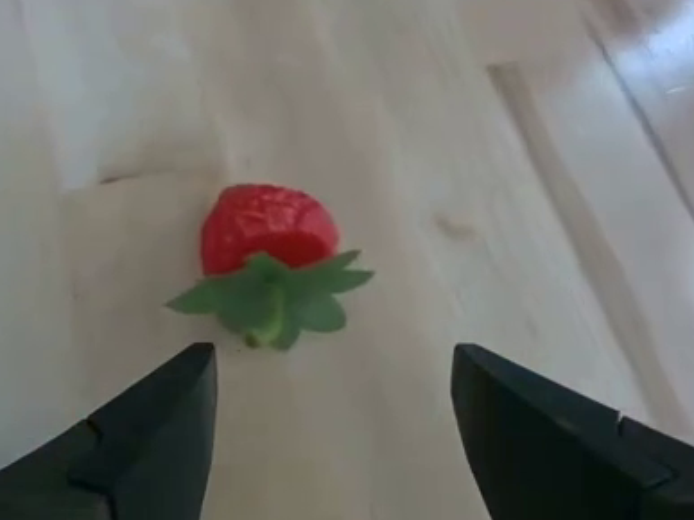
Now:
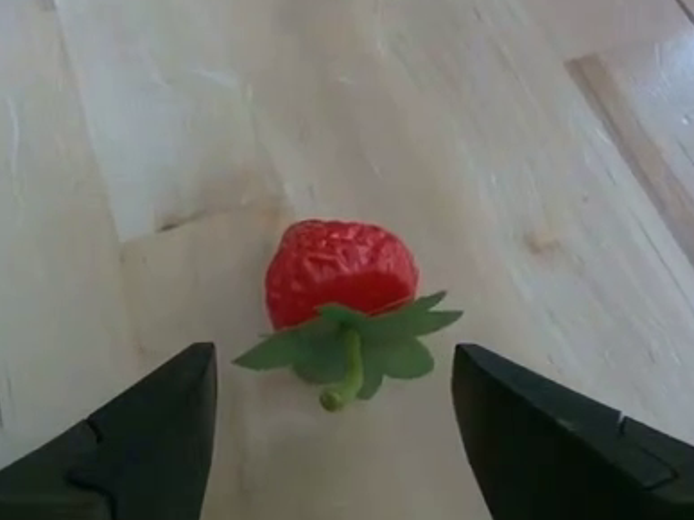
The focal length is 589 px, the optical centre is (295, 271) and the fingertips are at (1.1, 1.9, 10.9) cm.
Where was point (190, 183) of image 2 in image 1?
[133, 142]
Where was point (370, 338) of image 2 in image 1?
[292, 292]
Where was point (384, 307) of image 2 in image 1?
[305, 262]
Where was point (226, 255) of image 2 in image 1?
[164, 209]
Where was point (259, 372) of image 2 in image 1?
[187, 315]
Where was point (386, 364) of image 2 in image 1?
[302, 316]
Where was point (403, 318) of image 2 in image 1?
[320, 274]
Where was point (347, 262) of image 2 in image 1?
[274, 221]
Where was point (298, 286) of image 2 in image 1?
[229, 239]
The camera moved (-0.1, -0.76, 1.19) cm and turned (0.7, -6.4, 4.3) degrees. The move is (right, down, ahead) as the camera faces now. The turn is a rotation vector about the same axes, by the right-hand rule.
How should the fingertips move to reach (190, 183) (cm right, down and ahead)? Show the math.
Same point in image 1: (133, 142)
Lens distortion: small
With the camera's turn undone = (133, 142) rotated by (-0.7, 6.4, -4.3) degrees = (194, 162)
Shift in y = 162 - 183 = -21 px
Pixels from centre = 162 - 271 = -109 px
Depth = (focal length * move down - pixels from centre * move ahead) / shift = (589 * (-0.76) - (-109) * 1.19) / (-21) = (-447.64 - (-129.71)) / (-21) = -317.93 / (-21) = 15.1 cm
Right of the camera = (x - centre x) * depth / focal length = (190 - 295) * 15.1 / 589 = -2.7 cm
Down from the camera = (y - centre y) * depth / focal length = (183 - 271) * 15.1 / 589 = -2.3 cm
From the fingertips = (right, down, depth) - fingertips = (-2.7, -2.3, 15.1) - (1.1, 1.9, 10.9) = (-3.8, -4.2, 4.2) cm
Between the fingers? no
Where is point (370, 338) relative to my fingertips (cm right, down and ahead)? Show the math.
Same point in image 1: (292, 292)
Lens distortion: small
With the camera's turn undone = (292, 292) rotated by (-0.7, 6.4, -4.3) degrees = (360, 297)
Shift in y = 297 - 338 = -41 px
Pixels from centre = 297 - 271 = 26 px
Depth = (focal length * move down - pixels from centre * move ahead) / shift = (589 * (-0.76) - 26 * 1.19) / (-41) = (-447.64 - 30.94) / (-41) = -478.58 / (-41) = 11.7 cm
Right of the camera = (x - centre x) * depth / focal length = (370 - 295) * 11.7 / 589 = 1.5 cm
Down from the camera = (y - centre y) * depth / focal length = (338 - 271) * 11.7 / 589 = 1.3 cm
From the fingertips = (right, down, depth) - fingertips = (1.5, 1.3, 11.7) - (1.1, 1.9, 10.9) = (0.4, -0.6, 0.8) cm
Between the fingers? maybe
